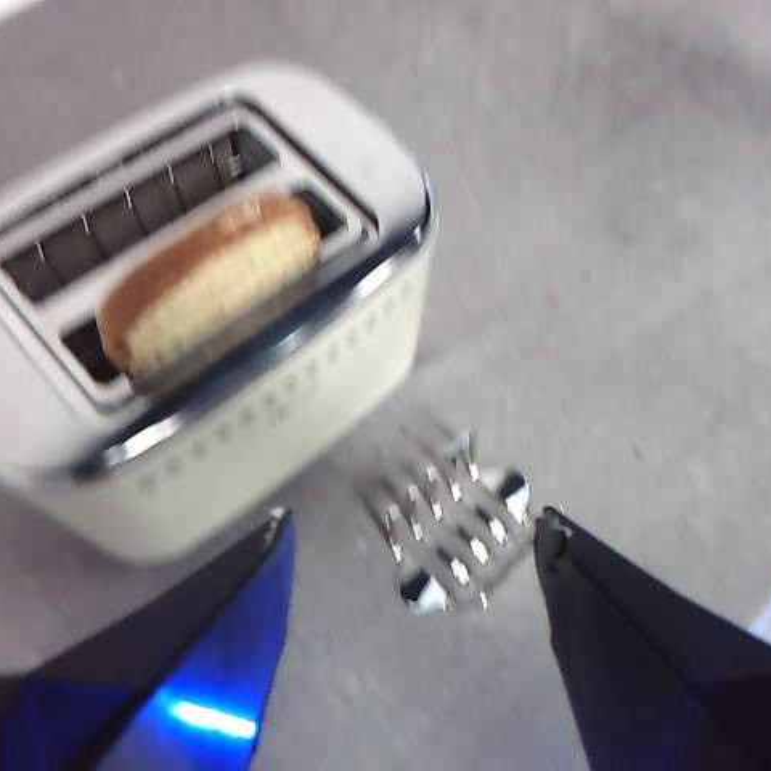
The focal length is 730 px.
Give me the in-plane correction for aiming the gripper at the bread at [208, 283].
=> left by 8.8cm, then up by 0.5cm
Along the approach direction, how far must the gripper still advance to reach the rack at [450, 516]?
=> about 31.5cm
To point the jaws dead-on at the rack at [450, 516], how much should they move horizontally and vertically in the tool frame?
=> right by 2.3cm, then down by 18.3cm
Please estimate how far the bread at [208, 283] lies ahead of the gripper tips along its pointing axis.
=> about 18.9cm
